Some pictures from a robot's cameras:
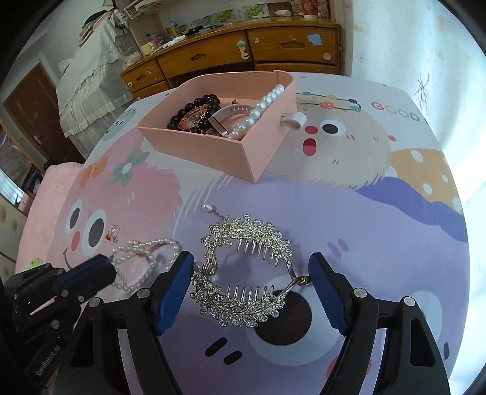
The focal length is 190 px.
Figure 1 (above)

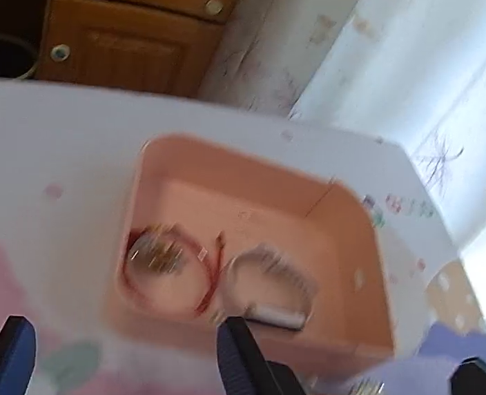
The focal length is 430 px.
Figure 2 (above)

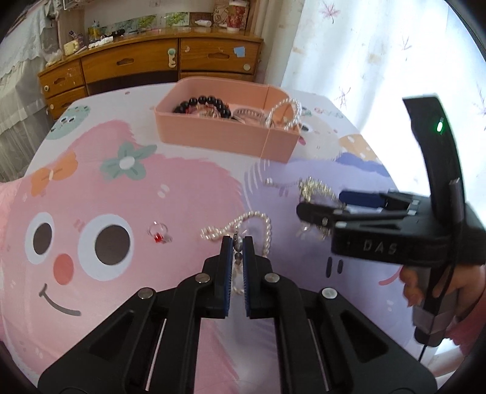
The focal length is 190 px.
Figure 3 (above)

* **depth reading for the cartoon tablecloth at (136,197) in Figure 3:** 0.178m
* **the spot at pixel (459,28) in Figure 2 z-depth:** 0.453m
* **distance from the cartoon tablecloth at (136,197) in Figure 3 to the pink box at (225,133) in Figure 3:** 0.123m
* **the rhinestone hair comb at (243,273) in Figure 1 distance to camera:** 0.131m
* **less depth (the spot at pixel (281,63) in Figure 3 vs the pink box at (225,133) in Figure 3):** the pink box at (225,133) in Figure 3
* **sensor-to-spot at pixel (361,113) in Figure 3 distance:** 0.328m
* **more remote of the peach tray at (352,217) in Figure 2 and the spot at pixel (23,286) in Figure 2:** the peach tray at (352,217) in Figure 2
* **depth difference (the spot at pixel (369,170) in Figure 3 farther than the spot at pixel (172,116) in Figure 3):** 0.072m
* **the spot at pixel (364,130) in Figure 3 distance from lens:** 0.334m
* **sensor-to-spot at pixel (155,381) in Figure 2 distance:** 0.217m
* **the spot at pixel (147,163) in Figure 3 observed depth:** 0.206m
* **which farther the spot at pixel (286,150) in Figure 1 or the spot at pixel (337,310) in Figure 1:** the spot at pixel (286,150) in Figure 1
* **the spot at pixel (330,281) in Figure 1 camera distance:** 0.083m
